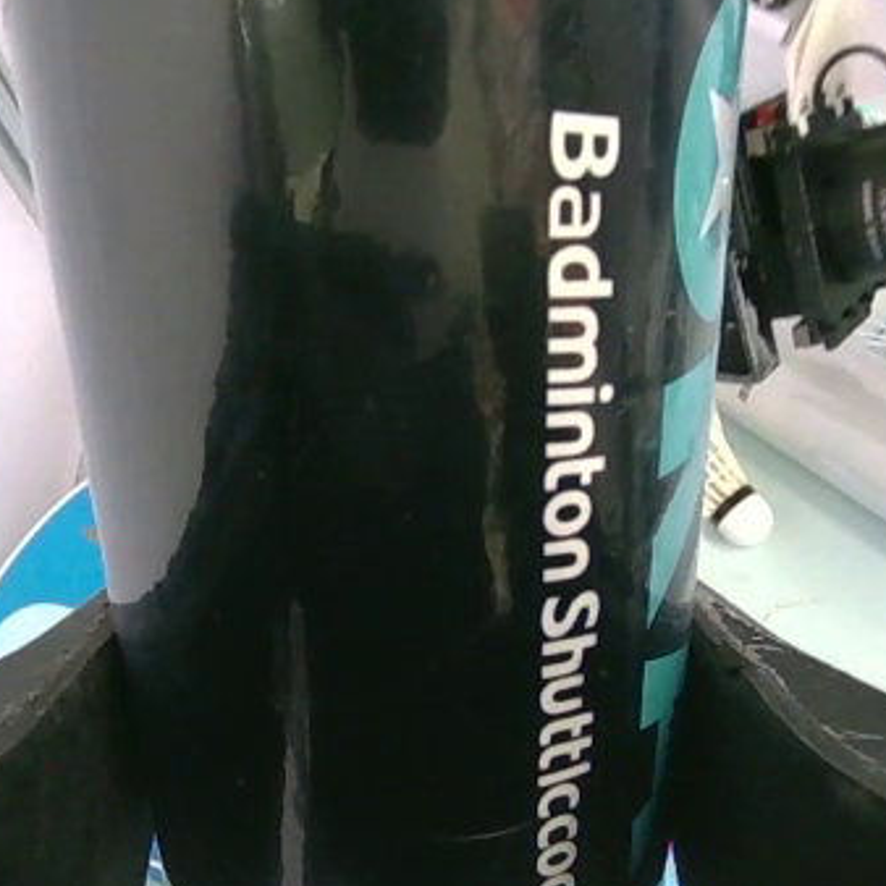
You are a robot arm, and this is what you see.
To make the tube near <378, 106> bump the white shuttlecock near <732, 507> by a sideways shove, should the shove go rightward or leftward, as the camera sees it? -> rightward
If the tube near <378, 106> and the white shuttlecock near <732, 507> traded places, would the tube near <378, 106> end up to the left or right of the white shuttlecock near <732, 507>? -> right
For a loop over y counting down from height-1 in top-left-origin pixel coordinates, which is reached first, the white shuttlecock near <732, 507> or the tube near <378, 106>? -> the white shuttlecock
A laser rangefinder at the camera fires one pulse that strikes both the white shuttlecock near <732, 507> and the tube near <378, 106>. Does the reflection off the white shuttlecock near <732, 507> come back later? -> yes
